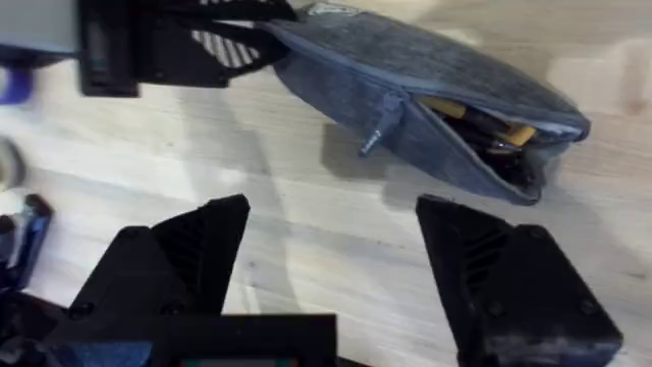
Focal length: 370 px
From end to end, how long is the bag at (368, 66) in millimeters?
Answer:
199 millimeters.
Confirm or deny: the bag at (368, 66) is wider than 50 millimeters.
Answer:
Yes.
